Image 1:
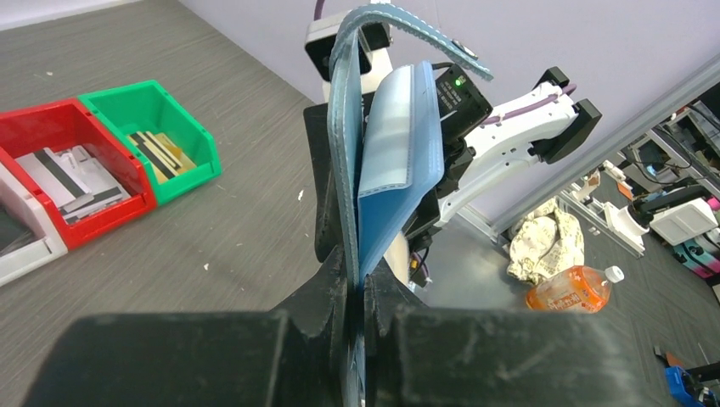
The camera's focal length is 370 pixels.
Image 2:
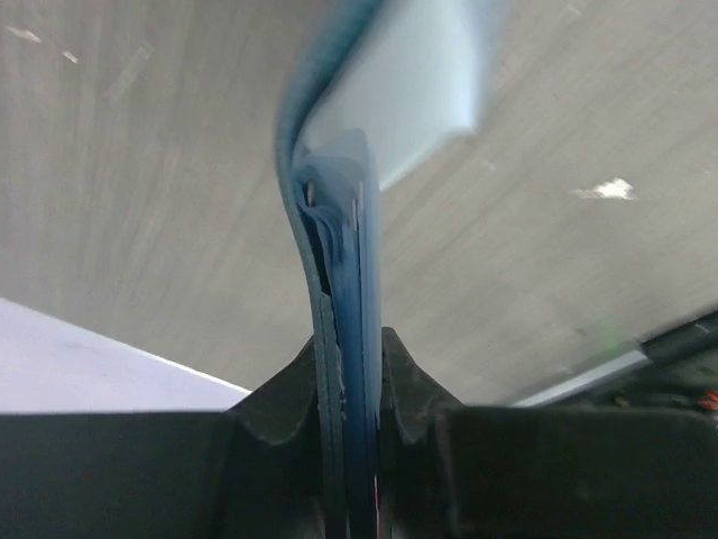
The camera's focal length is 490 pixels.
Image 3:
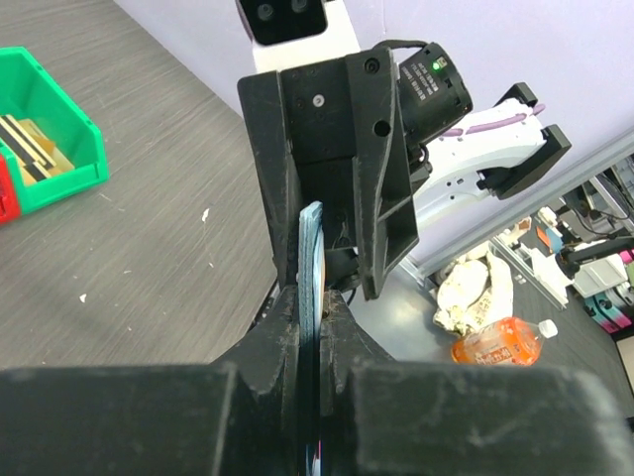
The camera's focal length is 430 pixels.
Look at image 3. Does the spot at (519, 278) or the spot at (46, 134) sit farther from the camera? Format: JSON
{"value": "spot at (519, 278)"}
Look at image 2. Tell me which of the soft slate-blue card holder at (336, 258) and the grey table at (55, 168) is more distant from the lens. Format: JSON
{"value": "grey table"}
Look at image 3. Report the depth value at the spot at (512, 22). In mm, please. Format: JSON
{"value_mm": 676}
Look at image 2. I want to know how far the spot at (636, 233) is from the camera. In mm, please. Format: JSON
{"value_mm": 215}
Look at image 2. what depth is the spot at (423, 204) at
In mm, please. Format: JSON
{"value_mm": 221}
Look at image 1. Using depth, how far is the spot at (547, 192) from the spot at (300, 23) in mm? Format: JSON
{"value_mm": 688}
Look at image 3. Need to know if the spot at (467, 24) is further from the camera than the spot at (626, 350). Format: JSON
{"value": false}
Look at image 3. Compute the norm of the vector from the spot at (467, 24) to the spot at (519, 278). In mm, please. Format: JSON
{"value_mm": 917}
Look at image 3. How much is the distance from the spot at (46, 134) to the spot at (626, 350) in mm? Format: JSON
{"value_mm": 5447}
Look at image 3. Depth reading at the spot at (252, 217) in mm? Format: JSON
{"value_mm": 739}
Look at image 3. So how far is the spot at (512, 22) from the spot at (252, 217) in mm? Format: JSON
{"value_mm": 525}
